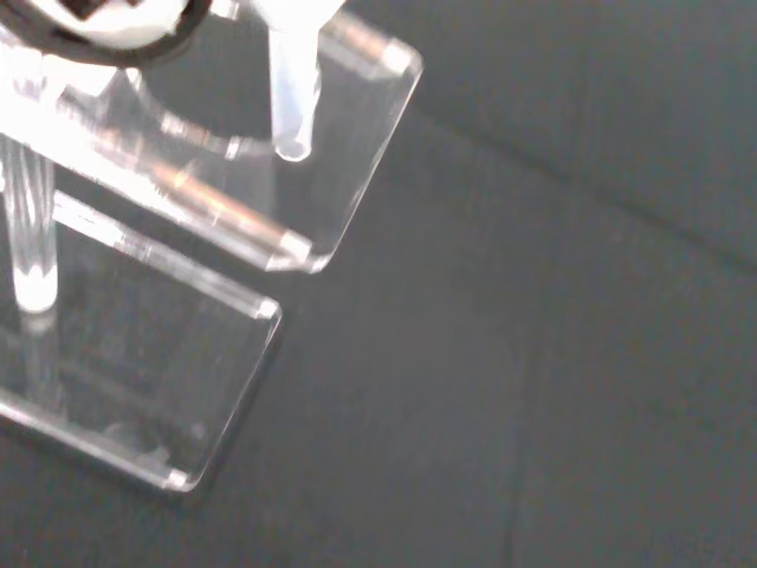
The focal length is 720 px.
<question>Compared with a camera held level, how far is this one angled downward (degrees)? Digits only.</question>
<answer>54</answer>
